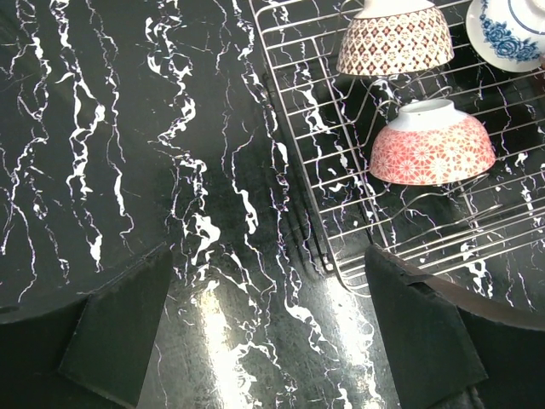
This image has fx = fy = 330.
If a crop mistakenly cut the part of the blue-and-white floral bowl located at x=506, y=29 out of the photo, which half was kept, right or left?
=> left
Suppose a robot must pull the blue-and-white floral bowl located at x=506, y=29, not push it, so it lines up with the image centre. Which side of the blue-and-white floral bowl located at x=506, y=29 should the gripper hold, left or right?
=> left
